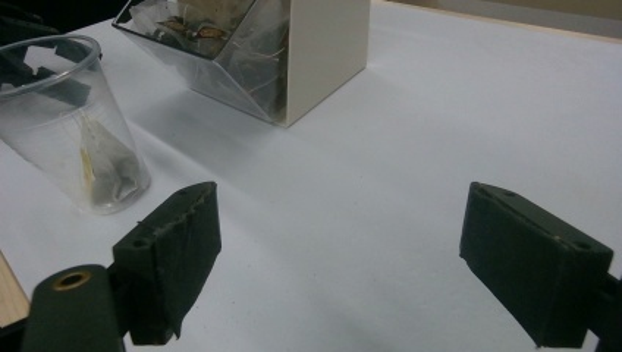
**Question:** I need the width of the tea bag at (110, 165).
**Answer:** about 3.2 centimeters

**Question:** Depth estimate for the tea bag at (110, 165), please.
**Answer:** about 19.1 centimeters

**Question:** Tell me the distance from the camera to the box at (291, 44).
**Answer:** about 22.4 centimeters

